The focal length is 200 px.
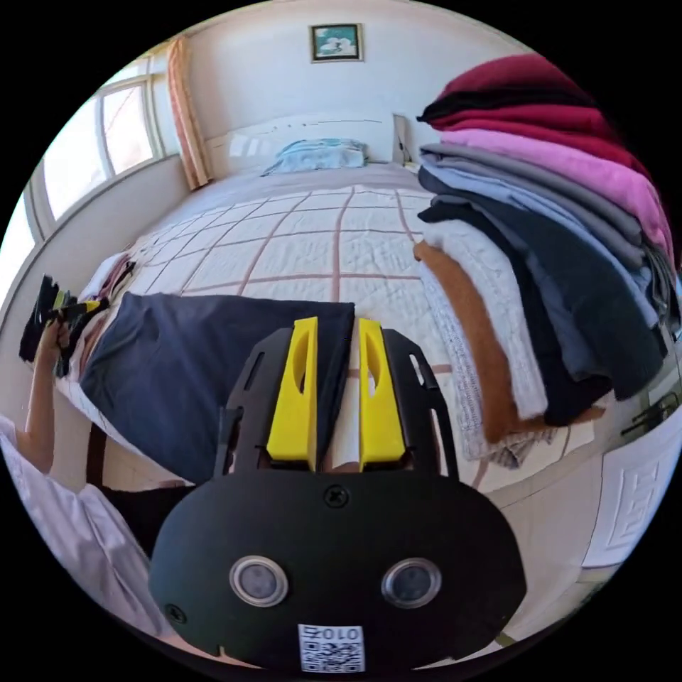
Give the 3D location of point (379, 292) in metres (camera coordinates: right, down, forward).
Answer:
(0.059, -0.089, 0.306)

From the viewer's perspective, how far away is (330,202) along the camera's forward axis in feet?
1.857

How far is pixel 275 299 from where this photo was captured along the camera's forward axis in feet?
1.011

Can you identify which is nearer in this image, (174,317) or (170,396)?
(170,396)

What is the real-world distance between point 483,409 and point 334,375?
161 mm

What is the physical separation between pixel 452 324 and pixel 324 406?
178 millimetres

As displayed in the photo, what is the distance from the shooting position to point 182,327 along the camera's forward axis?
0.878 ft

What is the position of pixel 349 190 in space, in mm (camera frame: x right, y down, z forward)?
(29, -630, 646)

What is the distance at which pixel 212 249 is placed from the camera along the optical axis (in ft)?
1.446

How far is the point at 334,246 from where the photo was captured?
1.288ft

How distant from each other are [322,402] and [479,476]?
0.206 metres

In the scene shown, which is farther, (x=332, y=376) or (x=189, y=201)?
(x=189, y=201)

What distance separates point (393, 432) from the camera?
0.066 meters

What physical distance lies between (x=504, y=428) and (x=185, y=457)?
1.130 ft

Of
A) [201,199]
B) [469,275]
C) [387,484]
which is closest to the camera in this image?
[387,484]

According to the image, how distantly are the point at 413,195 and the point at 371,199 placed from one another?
193 millimetres

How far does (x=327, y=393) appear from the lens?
21.5 cm

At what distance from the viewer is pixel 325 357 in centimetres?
23.8

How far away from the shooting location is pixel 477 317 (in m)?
0.167

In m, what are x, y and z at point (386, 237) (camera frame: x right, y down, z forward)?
(0.103, -0.253, 0.407)

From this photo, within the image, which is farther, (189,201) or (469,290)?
(189,201)

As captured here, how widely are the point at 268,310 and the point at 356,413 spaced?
18.8 centimetres

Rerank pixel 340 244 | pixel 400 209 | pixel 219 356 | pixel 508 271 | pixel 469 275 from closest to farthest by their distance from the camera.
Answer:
pixel 508 271
pixel 469 275
pixel 219 356
pixel 340 244
pixel 400 209
